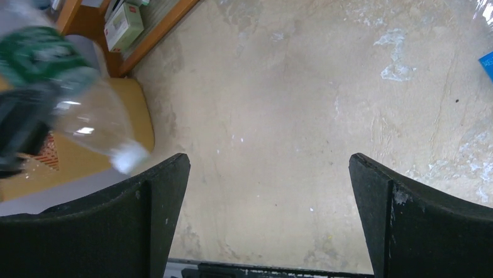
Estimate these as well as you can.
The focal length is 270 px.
1. How far is the bottle at column 41, row 57 from me, looking through this camera? Tell me briefly.
25.2 cm from the camera.
2. what sideways move puts the gripper in line with the bottle at column 41, row 57? Tell me briefly.
For the bottle at column 41, row 57: 21.5 cm to the left.
